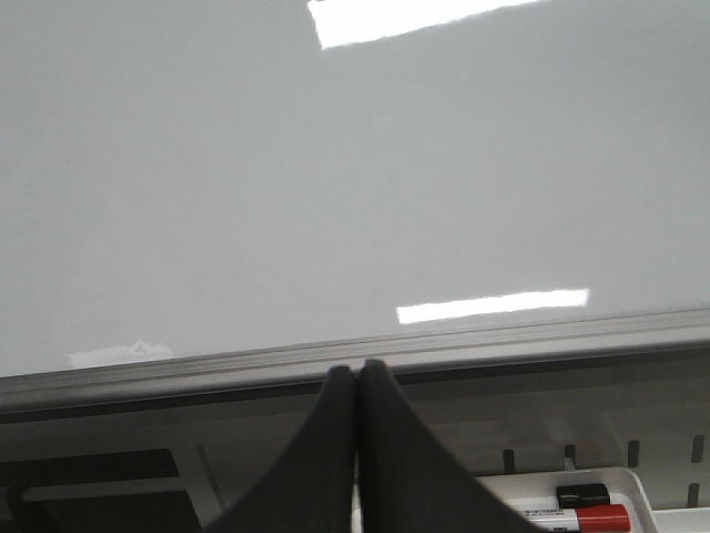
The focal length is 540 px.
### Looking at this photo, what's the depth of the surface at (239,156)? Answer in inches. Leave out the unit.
12.8

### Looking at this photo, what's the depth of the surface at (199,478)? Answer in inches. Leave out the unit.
15.2

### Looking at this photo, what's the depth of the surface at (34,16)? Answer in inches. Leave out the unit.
14.3

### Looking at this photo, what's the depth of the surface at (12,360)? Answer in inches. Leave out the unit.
13.1

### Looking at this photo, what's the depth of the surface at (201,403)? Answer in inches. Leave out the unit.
12.4

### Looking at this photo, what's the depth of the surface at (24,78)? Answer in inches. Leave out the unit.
14.1

